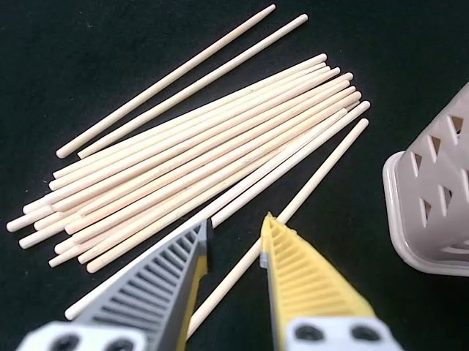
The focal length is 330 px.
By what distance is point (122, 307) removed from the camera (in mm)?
87

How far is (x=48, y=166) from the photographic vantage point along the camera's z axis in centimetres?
19.6

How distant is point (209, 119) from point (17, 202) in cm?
11.9

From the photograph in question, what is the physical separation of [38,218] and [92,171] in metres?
0.037

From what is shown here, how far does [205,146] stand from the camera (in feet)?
0.645

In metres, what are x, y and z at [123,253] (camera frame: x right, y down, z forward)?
(-0.053, 0.043, 0.174)

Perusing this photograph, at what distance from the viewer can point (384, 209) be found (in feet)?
0.621

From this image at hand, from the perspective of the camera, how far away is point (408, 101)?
8.81 inches

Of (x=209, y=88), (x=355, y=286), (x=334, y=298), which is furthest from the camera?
(x=209, y=88)

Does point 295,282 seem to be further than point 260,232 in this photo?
No

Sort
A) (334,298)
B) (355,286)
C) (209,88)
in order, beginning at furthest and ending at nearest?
1. (209,88)
2. (355,286)
3. (334,298)

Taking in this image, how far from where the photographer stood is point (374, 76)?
23.3 centimetres

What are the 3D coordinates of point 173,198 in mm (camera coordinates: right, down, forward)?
(-30, 15, 185)

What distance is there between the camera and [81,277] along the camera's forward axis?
170 mm

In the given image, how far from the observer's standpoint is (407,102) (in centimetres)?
22.3

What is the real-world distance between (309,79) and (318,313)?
17.0 cm

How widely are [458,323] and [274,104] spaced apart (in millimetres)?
153

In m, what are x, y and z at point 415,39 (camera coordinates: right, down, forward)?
(0.141, -0.099, 0.250)

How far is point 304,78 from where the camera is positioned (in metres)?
0.222

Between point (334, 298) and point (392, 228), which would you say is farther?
point (392, 228)

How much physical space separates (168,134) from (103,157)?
0.130 ft

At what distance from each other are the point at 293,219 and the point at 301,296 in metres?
0.096
